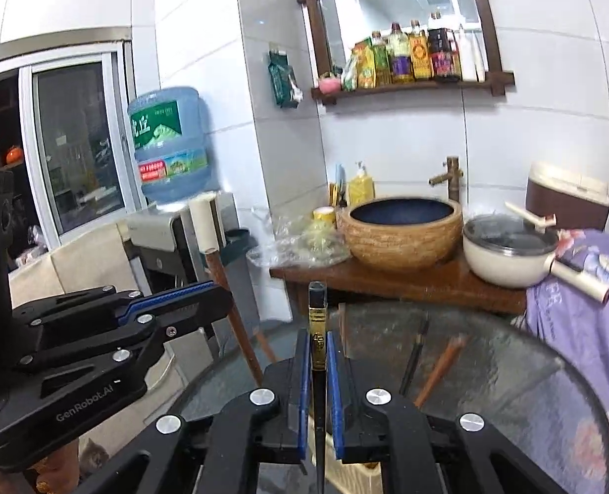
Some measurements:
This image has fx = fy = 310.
Q: Distance from camera to the spot at pixel (x=348, y=185): does it exceed 200 centimetres? Answer yes or no.
A: no
Q: So how far is the spot at pixel (x=466, y=377) from the spot at pixel (x=175, y=373) in cm?
A: 125.3 centimetres
Q: Looking at this photo, what's the depth of the spot at pixel (x=417, y=215) in cm?
A: 101.4 centimetres
Q: Estimate the distance between the camera and the spot at pixel (x=175, y=373). Report lengths in cm.
A: 124.8 centimetres
Q: For the log: distance between the spot at pixel (x=417, y=215) and the spot at pixel (x=489, y=192) in cm?
A: 30.4 centimetres
Q: how much further is the spot at pixel (x=466, y=377) than the spot at pixel (x=125, y=361) from the cam
Report lengths in cm.
A: 36.0 centimetres
